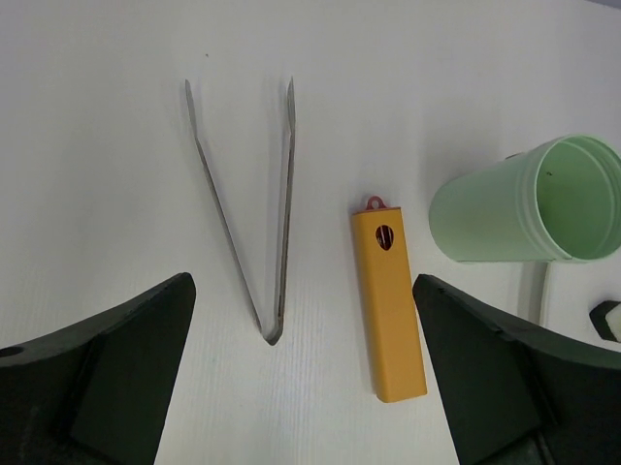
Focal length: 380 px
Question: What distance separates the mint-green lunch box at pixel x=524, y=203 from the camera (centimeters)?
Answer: approx. 30.0 centimeters

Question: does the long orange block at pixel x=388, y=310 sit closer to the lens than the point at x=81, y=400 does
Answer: no

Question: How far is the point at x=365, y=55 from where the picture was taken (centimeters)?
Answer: approx. 44.3 centimeters

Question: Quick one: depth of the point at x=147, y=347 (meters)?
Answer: approx. 0.107 meters

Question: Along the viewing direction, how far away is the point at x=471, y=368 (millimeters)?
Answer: approx. 102 millimeters

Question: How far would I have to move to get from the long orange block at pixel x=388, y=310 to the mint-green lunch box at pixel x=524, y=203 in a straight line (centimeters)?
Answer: approx. 16.5 centimeters

